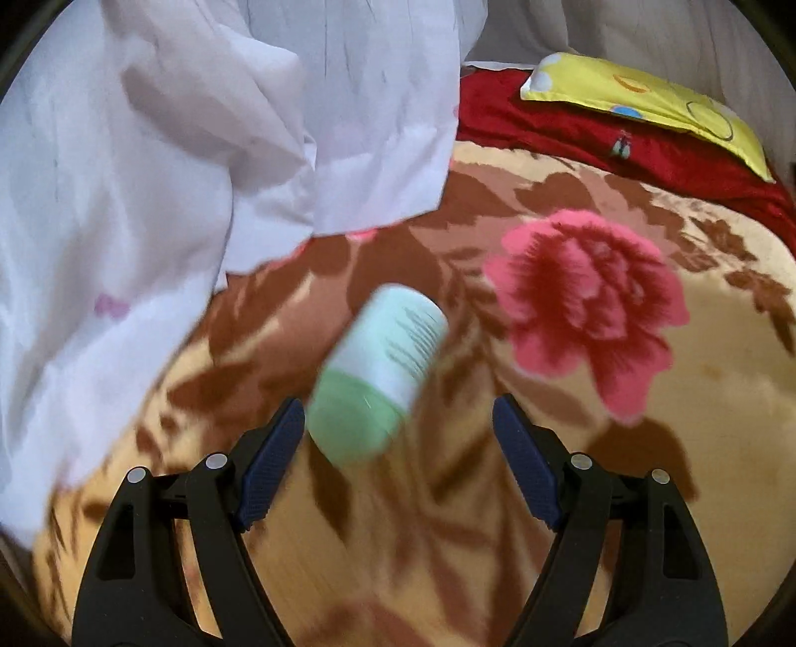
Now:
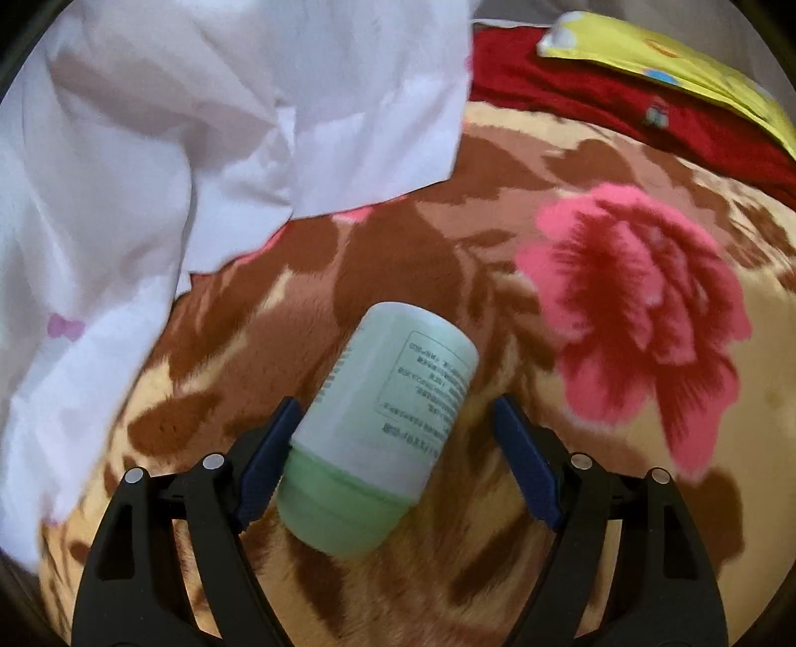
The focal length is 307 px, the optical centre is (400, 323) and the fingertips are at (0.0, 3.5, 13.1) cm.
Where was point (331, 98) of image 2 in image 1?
[346, 137]
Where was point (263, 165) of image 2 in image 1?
[295, 192]
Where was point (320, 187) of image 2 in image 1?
[336, 211]
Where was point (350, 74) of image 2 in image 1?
[362, 119]
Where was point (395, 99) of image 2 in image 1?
[396, 143]
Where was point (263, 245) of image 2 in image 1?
[291, 254]
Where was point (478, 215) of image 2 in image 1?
[457, 236]
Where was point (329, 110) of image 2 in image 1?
[344, 148]
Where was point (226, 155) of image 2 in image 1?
[262, 180]
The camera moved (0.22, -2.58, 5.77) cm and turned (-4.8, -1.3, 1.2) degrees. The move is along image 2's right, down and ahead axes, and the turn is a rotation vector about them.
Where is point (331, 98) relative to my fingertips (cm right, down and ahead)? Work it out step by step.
Same point in image 1: (346, 137)
Lens distortion: too large to triangulate
Estimated depth ≈ 20.1 cm
Right of the camera ≈ -5.8 cm
Down from the camera ≈ -18.8 cm
From the fingertips = (right, down, depth) - fingertips = (-5.8, -18.8, 20.1) - (0.0, 3.5, 13.1) = (-5.8, -22.3, 7.0) cm
Would the fingertips close on that exact spot? no
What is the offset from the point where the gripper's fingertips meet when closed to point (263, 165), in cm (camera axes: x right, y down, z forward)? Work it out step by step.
Same point in image 1: (295, 192)
Lens distortion: too large to triangulate
Estimated depth ≈ 17.4 cm
Right of the camera ≈ -9.3 cm
Down from the camera ≈ -10.7 cm
From the fingertips = (right, down, depth) - fingertips = (-9.3, -10.7, 17.4) - (0.0, 3.5, 13.1) = (-9.3, -14.2, 4.3) cm
Would the fingertips close on that exact spot? no
